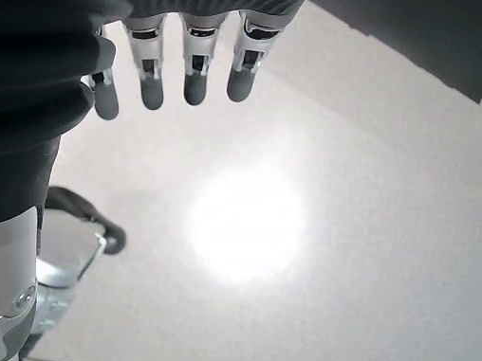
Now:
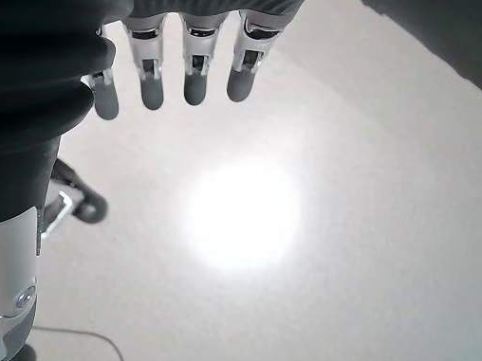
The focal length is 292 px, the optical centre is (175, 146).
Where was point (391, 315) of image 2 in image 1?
[405, 320]
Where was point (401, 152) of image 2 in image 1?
[399, 161]
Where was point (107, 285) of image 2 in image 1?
[131, 313]
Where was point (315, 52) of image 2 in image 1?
[309, 75]
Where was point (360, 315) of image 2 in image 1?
[375, 321]
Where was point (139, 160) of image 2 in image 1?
[153, 189]
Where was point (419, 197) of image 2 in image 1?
[420, 203]
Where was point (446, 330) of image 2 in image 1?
[458, 329]
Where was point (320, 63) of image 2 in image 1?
[314, 85]
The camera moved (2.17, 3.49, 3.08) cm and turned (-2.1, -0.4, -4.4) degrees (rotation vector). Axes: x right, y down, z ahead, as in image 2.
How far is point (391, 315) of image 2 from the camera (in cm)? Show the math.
In image 1: (405, 320)
Lens distortion: small
With the camera's turn undone = (405, 320) rotated by (2.1, 0.4, 4.4) degrees = (390, 323)
Parallax in y = 323 - 315 = 8 px, too small to triangulate
Estimated depth ≈ 59.6 cm
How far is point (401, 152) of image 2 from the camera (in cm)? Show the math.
In image 1: (399, 161)
Lens distortion: small
With the camera's turn undone = (399, 161) rotated by (2.1, 0.4, 4.4) degrees = (400, 168)
Parallax in y = 168 - 152 = 16 px
Pixels from centre = 168 - 146 = 22 px
Depth = (focal length · move down - pixels from centre · move ahead) / parallax = (292 · 3.49 - 22 · 3.08) / 16 = (1019.08 - 67.76) / 16 = 951.32 / 16 = 59.5 cm
